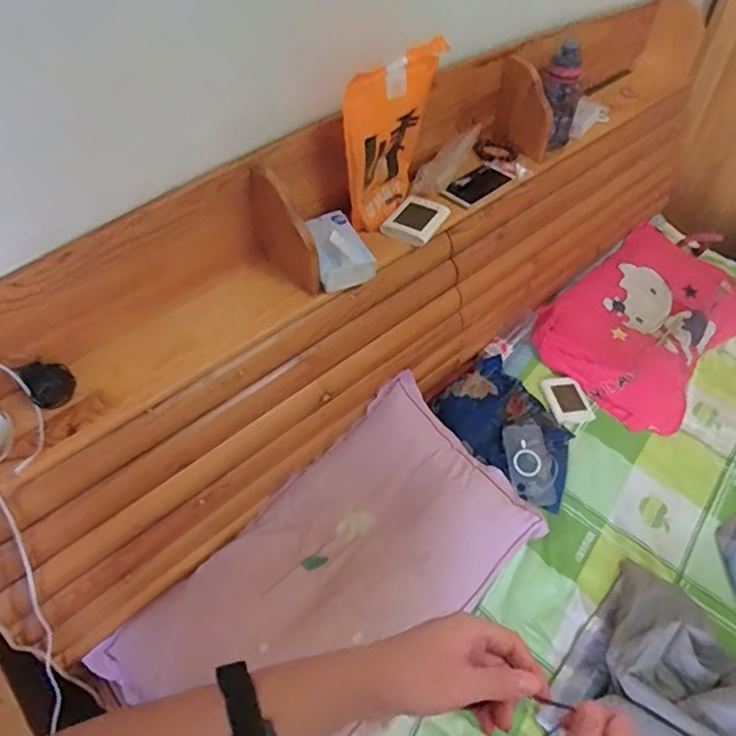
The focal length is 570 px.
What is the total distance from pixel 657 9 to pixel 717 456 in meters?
1.10

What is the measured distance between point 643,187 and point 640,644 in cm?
118.5

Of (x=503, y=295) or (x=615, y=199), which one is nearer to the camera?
(x=503, y=295)

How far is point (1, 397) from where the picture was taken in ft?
2.57

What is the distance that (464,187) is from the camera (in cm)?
117.0

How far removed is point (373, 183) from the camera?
1028 mm

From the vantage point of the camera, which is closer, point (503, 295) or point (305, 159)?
point (305, 159)

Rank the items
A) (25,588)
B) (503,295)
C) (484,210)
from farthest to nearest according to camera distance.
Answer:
(503,295), (484,210), (25,588)

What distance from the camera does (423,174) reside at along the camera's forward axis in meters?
1.11

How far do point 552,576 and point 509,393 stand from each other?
39.5 centimetres

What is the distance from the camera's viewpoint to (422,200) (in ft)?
3.58

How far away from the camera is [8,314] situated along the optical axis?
722 mm

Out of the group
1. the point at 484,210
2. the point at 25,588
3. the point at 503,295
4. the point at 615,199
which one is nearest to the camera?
the point at 25,588

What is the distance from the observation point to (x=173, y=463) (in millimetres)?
876

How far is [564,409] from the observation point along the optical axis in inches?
50.97

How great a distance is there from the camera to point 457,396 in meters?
1.26

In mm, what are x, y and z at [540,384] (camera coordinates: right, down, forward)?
(402, 37, 1329)

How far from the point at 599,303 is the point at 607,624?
2.539 ft

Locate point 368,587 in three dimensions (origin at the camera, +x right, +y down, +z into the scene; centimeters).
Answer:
(0.1, 38.6, 100.5)

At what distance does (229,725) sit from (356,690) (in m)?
0.09

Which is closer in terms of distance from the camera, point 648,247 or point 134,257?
point 134,257

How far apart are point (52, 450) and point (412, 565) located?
609mm

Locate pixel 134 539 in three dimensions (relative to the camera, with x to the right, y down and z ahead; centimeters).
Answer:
(-35.5, 26.1, 87.0)
